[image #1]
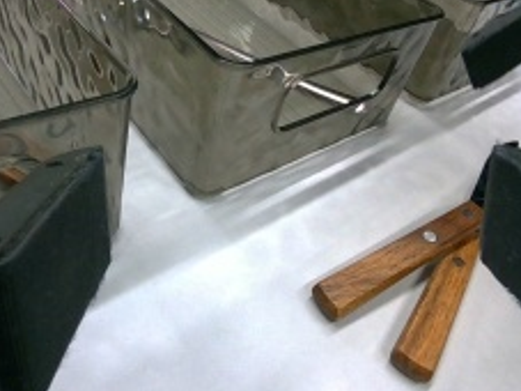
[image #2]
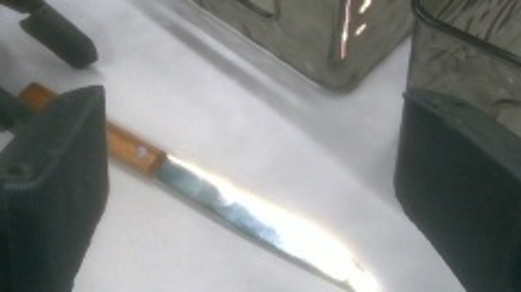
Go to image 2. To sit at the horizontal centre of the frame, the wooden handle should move right.
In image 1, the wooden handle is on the right.
